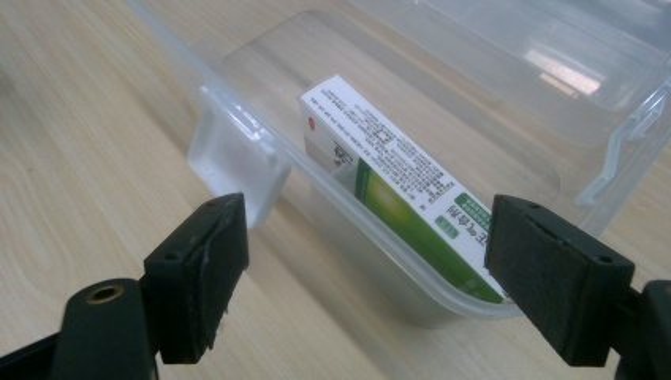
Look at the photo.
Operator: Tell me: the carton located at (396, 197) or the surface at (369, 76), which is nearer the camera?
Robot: carton located at (396, 197)
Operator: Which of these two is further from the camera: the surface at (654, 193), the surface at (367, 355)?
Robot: surface at (654, 193)
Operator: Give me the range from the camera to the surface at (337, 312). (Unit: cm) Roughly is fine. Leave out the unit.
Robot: 23
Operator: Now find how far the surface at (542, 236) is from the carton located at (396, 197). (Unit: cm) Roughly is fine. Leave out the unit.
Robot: 9
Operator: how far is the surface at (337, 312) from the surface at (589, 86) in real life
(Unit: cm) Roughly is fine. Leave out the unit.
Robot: 31
